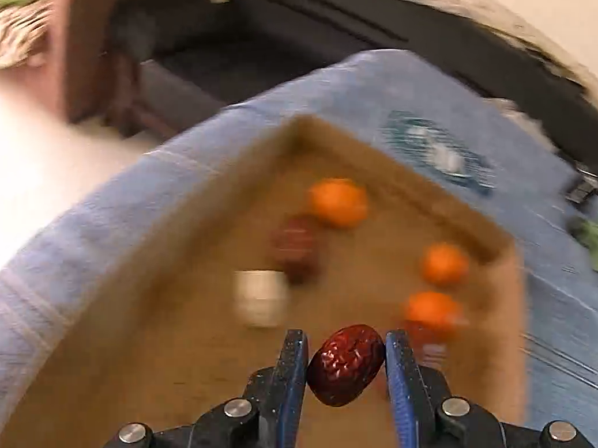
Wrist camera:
Q1. Could you tell me whether the red date at (347, 363) would fit into a gap 44 mm wide? True or false?
A1. True

Q2. What's the real length of the red date at (347, 363), longest dimension? Tell me briefly.
A2. 29 mm end to end.

Q3. Determine the distance from the cardboard tray at (158, 349) to the red date at (347, 363). Tell me briefly.
A3. approx 97 mm

Q4. Is the cardboard tray nearer the camera than the red date at (347, 363), or is it the reverse? Tell me briefly.
A4. The red date, by the look of it.

